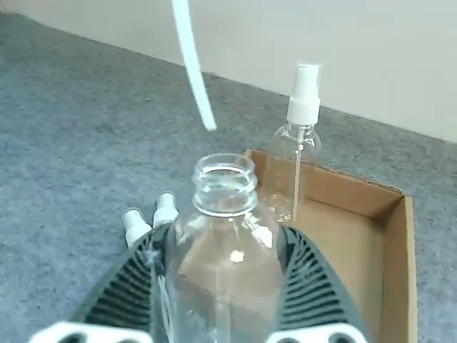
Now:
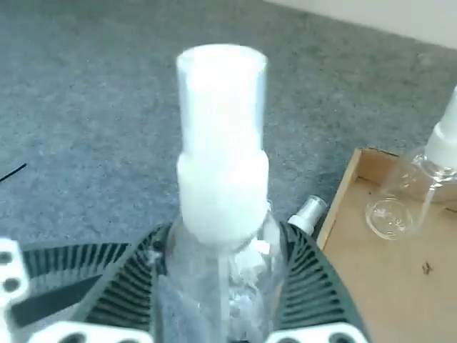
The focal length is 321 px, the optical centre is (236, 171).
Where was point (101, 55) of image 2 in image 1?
[26, 87]
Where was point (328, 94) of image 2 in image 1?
[231, 126]
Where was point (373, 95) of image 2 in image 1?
[266, 129]
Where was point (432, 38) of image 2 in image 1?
hidden
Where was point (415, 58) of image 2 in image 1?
hidden
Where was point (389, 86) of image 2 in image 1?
[278, 124]
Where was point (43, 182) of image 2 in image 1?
out of view
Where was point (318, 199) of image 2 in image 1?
hidden
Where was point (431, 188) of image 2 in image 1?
[295, 151]
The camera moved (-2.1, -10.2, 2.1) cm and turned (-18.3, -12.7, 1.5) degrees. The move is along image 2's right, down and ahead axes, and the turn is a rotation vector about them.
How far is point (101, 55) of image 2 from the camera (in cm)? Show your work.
Same point in image 1: (26, 87)
Lens distortion: small
With the camera's turn undone = (26, 87) rotated by (18.3, 12.7, -1.5) degrees = (93, -14)
Shift in y = -14 − 55 = -69 px
Pixels from centre = -14 − 171 = -185 px
Depth = (focal length × move down − pixels from centre × move ahead) ÷ shift = (321 × (-10.2) − (-185) × 2.1) ÷ (-69) = (-3274.2 − (-388.5)) ÷ (-69) = -2885.7 ÷ (-69) = 41.8 cm
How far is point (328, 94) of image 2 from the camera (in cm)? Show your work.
Same point in image 1: (231, 126)
Lens distortion: small
With the camera's turn undone = (231, 126) rotated by (18.3, 12.7, -1.5) degrees = (304, 9)
Shift in y = 9 − 94 = -85 px
Pixels from centre = 9 − 171 = -162 px
Depth = (focal length × move down − pixels from centre × move ahead) ÷ shift = (321 × (-10.2) − (-162) × 2.1) ÷ (-85) = (-3274.2 − (-340.2)) ÷ (-85) = -2934 ÷ (-85) = 34.5 cm
